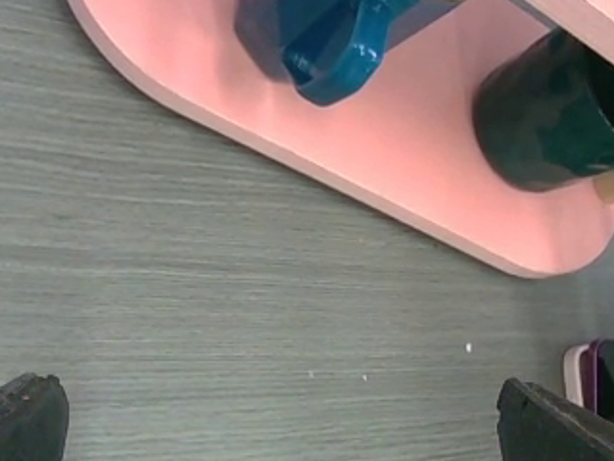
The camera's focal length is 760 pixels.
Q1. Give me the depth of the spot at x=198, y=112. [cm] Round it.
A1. approximately 37 cm

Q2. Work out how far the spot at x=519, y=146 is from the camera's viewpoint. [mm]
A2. approximately 437 mm

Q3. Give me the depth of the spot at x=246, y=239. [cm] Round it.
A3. approximately 39 cm

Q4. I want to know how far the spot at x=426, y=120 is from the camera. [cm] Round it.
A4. approximately 44 cm

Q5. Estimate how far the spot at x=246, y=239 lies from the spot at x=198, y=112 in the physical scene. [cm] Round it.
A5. approximately 7 cm

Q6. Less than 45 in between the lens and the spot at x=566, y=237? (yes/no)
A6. yes

